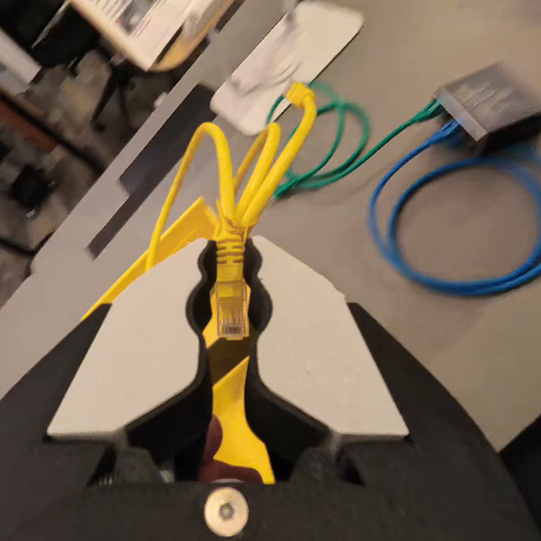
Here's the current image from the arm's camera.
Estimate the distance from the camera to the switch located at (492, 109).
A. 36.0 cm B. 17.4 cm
A
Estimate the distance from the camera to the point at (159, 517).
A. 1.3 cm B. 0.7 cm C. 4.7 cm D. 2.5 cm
C
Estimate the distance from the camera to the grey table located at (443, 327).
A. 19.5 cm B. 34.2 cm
B
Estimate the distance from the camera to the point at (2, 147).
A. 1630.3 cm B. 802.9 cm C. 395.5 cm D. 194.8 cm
D
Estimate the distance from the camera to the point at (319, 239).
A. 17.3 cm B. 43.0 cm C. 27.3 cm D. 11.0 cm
B
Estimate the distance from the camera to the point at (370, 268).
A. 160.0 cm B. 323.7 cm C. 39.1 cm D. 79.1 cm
C
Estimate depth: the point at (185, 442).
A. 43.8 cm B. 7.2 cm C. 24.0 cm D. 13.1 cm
B
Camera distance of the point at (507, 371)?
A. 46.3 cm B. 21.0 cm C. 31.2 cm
C
